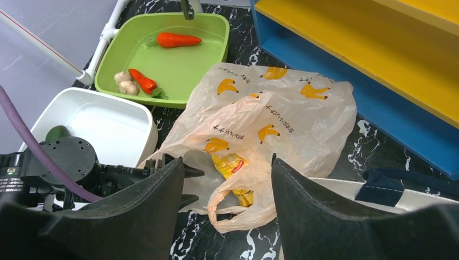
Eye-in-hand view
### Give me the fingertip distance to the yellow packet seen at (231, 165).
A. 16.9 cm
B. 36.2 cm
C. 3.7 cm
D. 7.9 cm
B

